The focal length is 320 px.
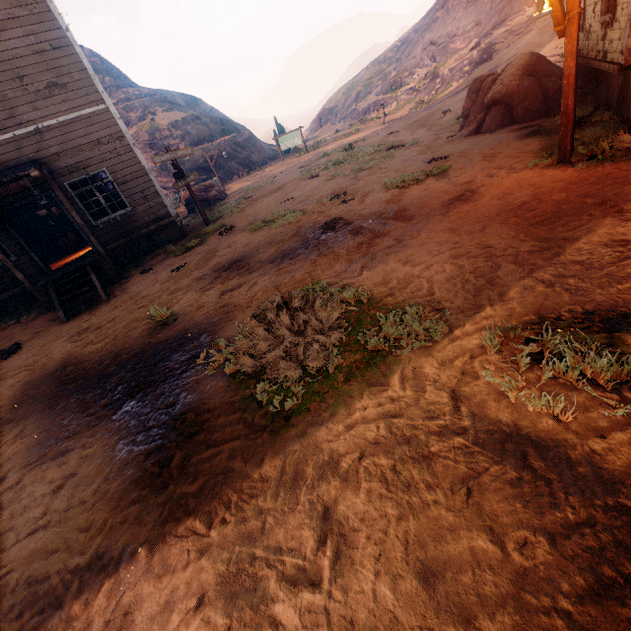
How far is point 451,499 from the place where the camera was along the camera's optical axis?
203 cm

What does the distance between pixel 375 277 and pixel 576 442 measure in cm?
325

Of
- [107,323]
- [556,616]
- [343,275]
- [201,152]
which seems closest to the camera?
[556,616]

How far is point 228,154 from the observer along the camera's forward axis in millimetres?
30172

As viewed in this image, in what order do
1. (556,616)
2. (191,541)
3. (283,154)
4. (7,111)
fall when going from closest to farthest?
(556,616), (191,541), (7,111), (283,154)

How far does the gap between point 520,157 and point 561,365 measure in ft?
22.8

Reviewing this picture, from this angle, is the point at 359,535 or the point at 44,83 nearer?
the point at 359,535

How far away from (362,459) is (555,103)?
12.5 meters

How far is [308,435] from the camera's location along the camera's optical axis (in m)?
2.79

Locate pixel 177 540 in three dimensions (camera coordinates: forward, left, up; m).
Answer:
(2.39, 1.04, -1.70)

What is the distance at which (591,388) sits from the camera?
7.45 ft

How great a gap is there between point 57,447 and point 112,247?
10091 mm

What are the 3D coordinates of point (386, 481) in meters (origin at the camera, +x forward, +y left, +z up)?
(2.27, -0.51, -1.19)

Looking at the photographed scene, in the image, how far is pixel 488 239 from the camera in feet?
15.2

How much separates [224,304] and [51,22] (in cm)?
1142

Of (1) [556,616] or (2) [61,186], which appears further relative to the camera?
(2) [61,186]

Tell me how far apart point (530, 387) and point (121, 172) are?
13.9 meters

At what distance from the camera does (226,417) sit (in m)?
3.30

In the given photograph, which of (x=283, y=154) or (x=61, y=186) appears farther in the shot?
(x=283, y=154)

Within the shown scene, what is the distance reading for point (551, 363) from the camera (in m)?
2.50

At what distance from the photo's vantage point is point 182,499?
8.70 ft

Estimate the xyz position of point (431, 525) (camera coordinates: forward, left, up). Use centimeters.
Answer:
(196, -72, -130)

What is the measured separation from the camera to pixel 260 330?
3658mm
